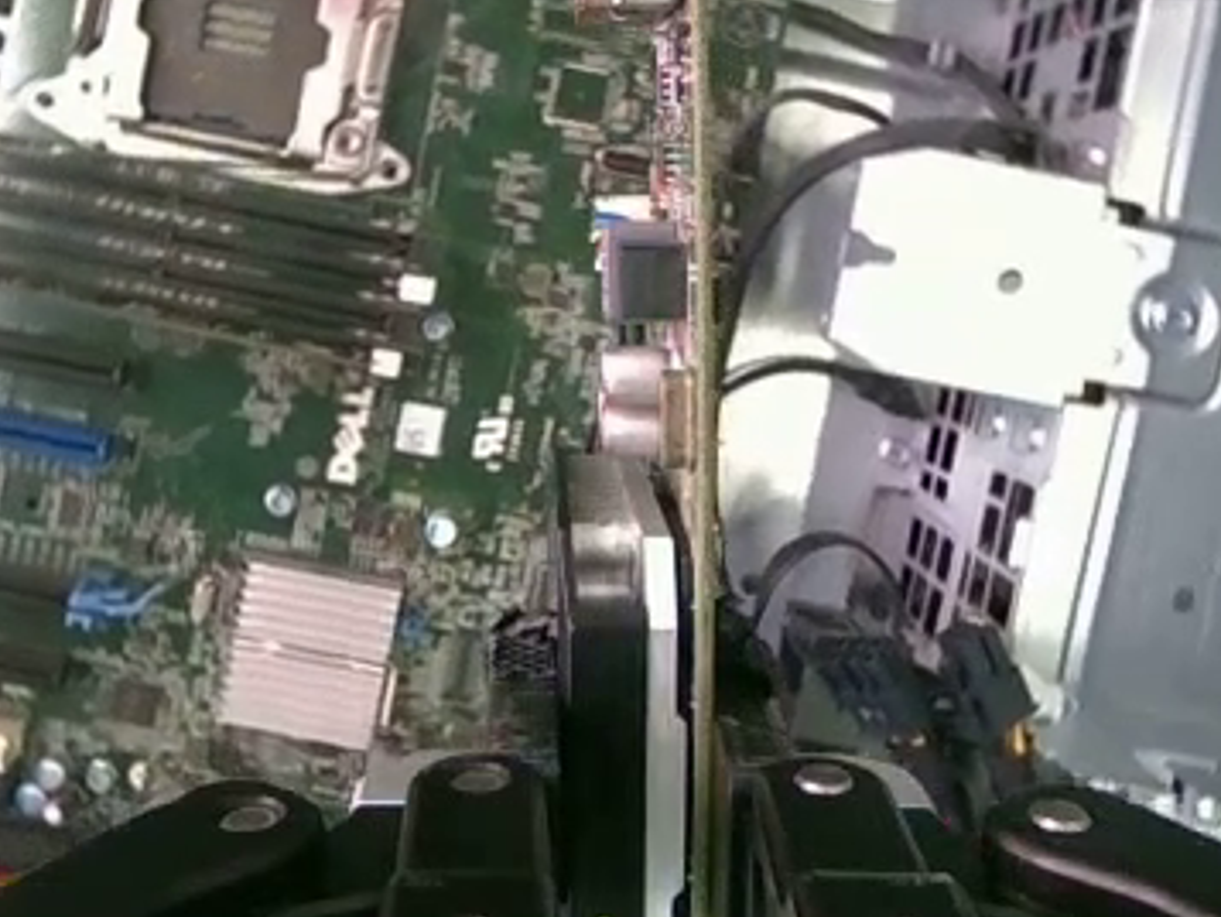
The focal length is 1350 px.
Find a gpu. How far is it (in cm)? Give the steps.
Pixel: (634, 638)
Edge pixels: (559, 749), (685, 749)
Size in the image = 685 - 559 = 126 px
Physical size ~ 1.2 cm
Depth = focal length * physical size / size in the image = 1350 * 1.2 / 126 = 12.9 cm
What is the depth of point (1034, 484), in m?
0.30
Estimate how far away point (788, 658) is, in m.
0.31
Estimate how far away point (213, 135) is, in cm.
35.6
